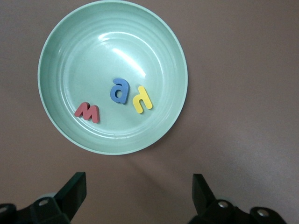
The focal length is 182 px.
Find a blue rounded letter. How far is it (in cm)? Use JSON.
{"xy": [120, 91], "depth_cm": 25.4}
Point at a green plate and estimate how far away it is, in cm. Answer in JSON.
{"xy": [66, 42], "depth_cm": 24.8}
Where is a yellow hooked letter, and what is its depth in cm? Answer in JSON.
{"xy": [142, 99], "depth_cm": 24.9}
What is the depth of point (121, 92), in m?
0.254
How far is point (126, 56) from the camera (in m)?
0.253
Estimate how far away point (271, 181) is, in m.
0.256
